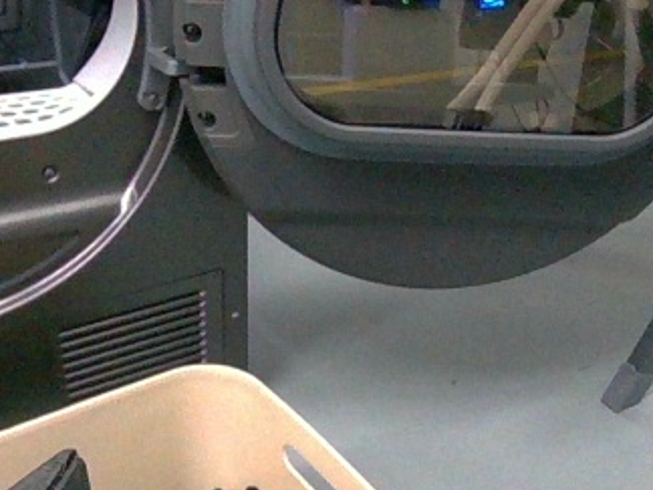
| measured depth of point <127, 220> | 750 mm |
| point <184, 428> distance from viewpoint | 633 mm |
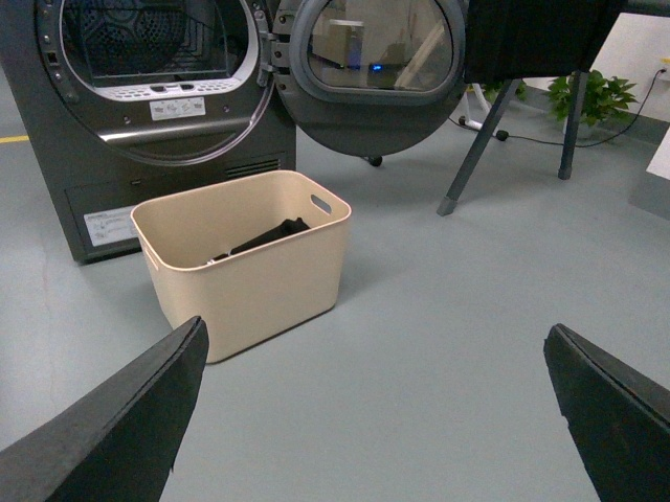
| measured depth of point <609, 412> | 80 mm |
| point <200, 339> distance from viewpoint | 96 mm |
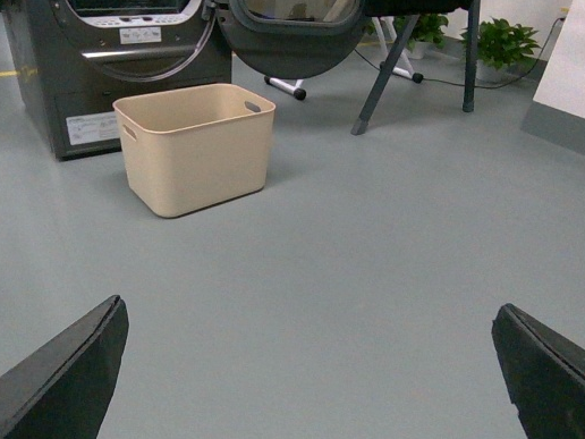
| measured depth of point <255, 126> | 1167 mm |
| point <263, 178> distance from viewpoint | 1279 mm |
